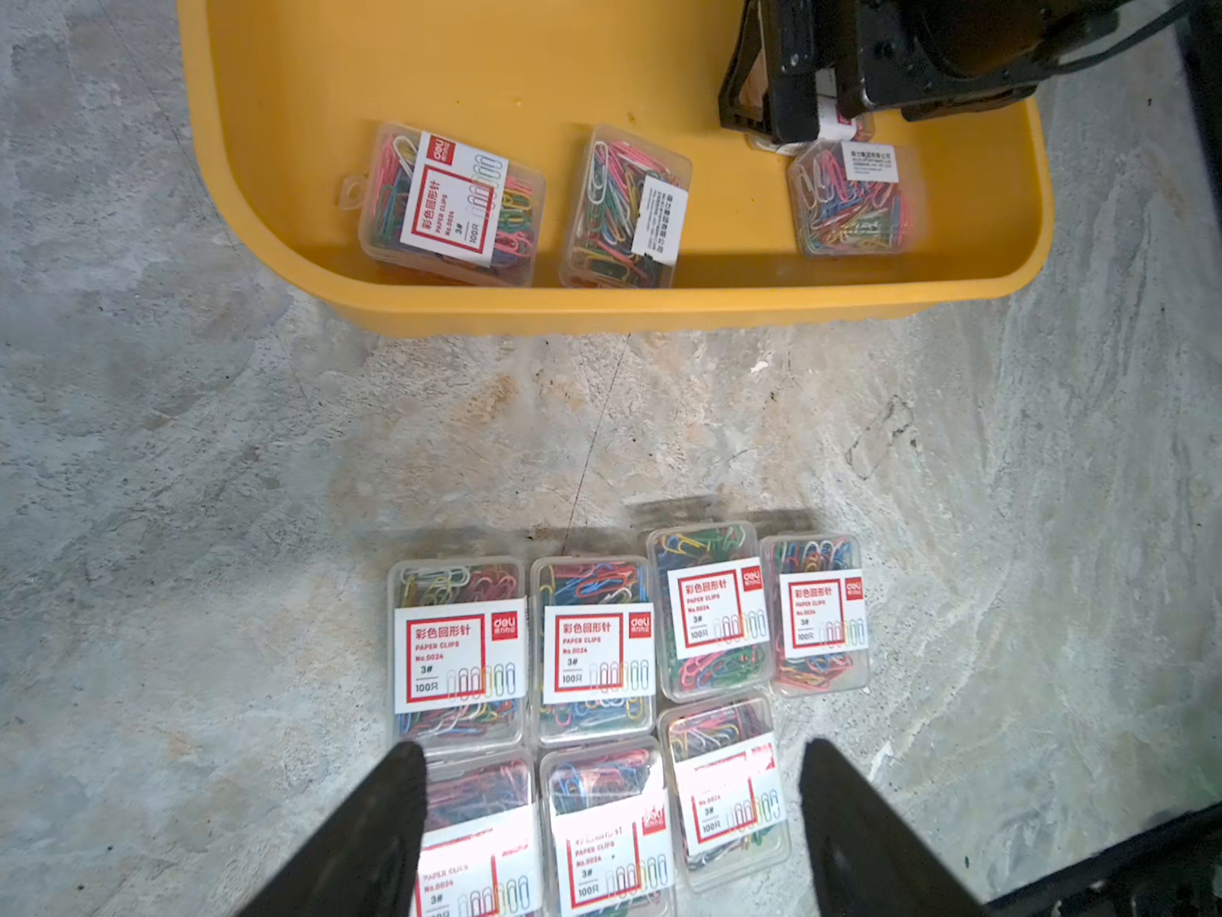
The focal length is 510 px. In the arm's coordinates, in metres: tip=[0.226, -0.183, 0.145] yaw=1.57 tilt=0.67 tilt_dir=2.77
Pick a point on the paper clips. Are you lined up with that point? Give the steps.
Paper clips: at (712, 610)
Spot straight below the gripper: (531, 647)
Offset right in the image ~ 0.078 m
Offset up in the image ~ 0.012 m
Image right, in the arm's axes = (cos(yaw), sin(yaw)) = (cos(1.57), sin(1.57)) = (0.001, 1.000)
Image up, in the arm's axes = (-sin(yaw), cos(yaw)) = (-1.000, 0.001)
Move = offset right * image right + offset up * image up = 0.078 * (0.001, 1.000) + 0.012 * (-1.000, 0.001) = (-0.012, 0.078) m
Goal = tip + move = (0.226, -0.183) + (-0.012, 0.078) = (0.214, -0.105) m
Length of the move = sqrt((-0.012)**2 + 0.078**2) = 0.079 m
Lined up (within 0.02 m)? 0.079 >= 0.02, so no
